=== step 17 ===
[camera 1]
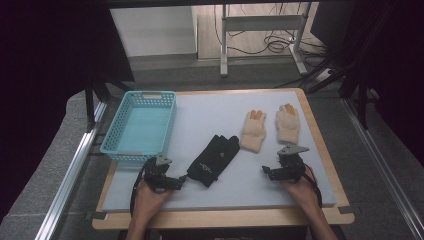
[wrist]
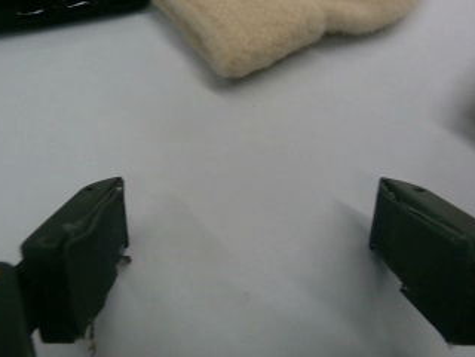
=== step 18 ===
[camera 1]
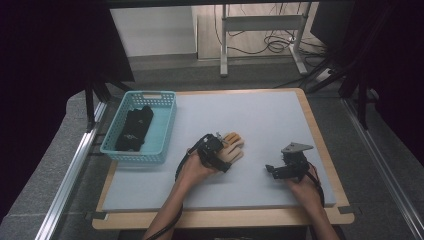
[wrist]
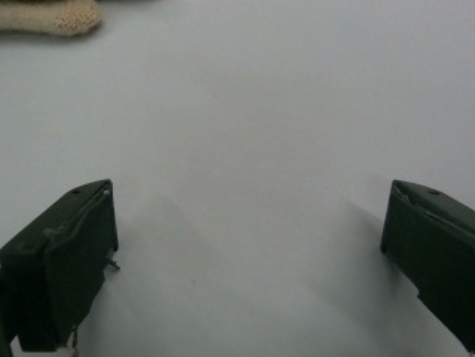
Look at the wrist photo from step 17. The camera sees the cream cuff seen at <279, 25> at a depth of 0.131 meters.
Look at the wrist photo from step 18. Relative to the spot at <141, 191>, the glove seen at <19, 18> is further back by 0.024 meters.
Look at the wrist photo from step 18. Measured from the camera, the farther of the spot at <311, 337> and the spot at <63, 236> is the spot at <311, 337>.
